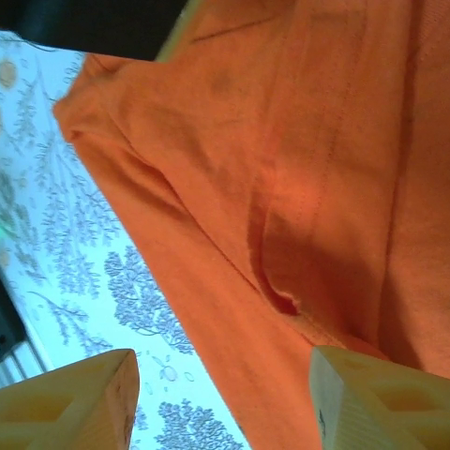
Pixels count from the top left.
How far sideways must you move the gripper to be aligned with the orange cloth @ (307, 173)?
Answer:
3.4 cm to the right
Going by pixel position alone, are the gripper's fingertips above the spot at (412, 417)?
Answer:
yes
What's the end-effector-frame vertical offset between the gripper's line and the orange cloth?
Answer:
2.8 cm up
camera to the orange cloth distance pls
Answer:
14.6 cm
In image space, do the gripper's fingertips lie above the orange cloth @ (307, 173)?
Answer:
no
